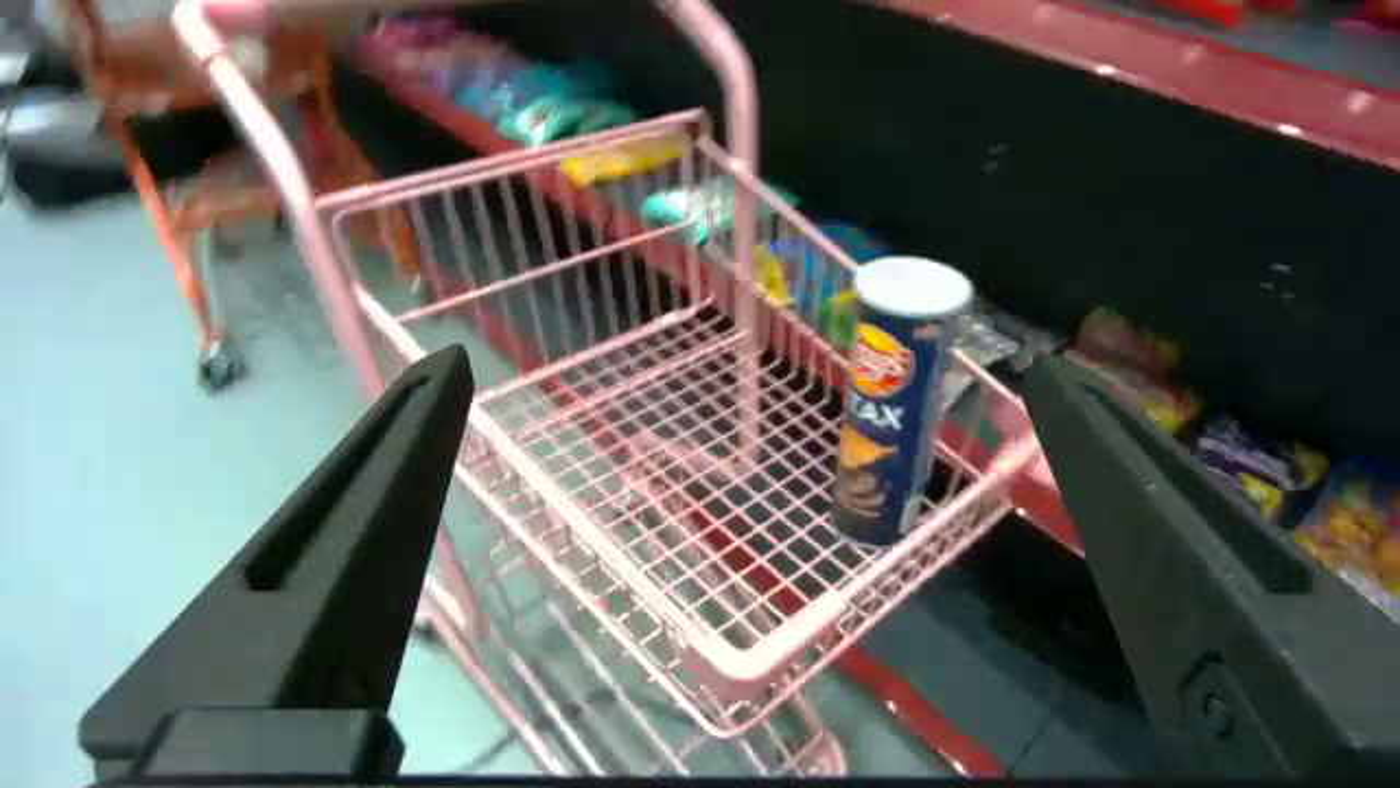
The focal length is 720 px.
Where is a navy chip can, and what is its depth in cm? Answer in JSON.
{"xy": [911, 292], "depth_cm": 43.1}
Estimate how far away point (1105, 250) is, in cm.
86.6
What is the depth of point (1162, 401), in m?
0.812
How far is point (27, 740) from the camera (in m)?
1.041
